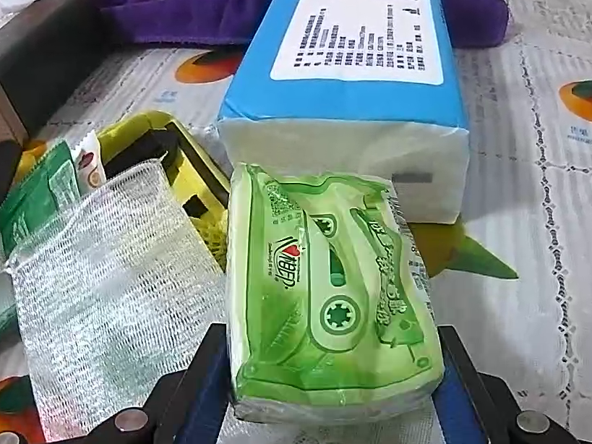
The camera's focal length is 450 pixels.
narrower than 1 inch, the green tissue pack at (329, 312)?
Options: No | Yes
No
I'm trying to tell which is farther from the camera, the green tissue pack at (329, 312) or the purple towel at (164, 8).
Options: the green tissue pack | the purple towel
the purple towel
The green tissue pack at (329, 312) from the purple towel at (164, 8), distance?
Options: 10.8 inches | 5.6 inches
10.8 inches
